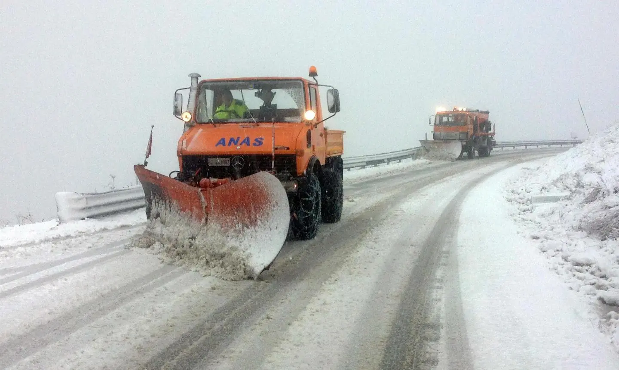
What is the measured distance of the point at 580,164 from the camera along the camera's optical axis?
33.8 ft

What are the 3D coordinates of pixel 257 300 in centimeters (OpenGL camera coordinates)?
(-45, -100, -432)

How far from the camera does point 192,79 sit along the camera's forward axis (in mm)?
6715

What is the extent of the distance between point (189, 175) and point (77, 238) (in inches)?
76.4

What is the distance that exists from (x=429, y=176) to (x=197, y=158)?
11.3m

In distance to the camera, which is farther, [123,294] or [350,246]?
[350,246]

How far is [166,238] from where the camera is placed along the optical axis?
5.78 meters

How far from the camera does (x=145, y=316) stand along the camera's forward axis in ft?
12.8

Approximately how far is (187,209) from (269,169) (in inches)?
43.1

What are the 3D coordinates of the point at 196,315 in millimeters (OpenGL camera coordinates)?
(-895, -1032, -3951)

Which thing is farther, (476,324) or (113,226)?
(113,226)

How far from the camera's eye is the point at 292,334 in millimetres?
3555

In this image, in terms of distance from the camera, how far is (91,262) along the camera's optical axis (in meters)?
5.50

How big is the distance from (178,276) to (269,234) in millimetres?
992

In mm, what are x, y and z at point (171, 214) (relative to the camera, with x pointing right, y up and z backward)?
(-1622, -351, -5844)

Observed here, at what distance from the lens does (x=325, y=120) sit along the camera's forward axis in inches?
289

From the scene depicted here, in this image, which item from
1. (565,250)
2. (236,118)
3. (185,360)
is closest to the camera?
(185,360)

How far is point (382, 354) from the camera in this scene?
3258 millimetres

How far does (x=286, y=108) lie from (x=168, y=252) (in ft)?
8.11

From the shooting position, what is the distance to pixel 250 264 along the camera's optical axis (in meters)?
4.92

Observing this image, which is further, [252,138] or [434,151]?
[434,151]

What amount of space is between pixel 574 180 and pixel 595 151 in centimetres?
243

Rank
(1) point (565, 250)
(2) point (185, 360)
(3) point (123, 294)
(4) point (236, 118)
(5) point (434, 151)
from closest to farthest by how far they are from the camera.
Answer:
(2) point (185, 360), (3) point (123, 294), (1) point (565, 250), (4) point (236, 118), (5) point (434, 151)
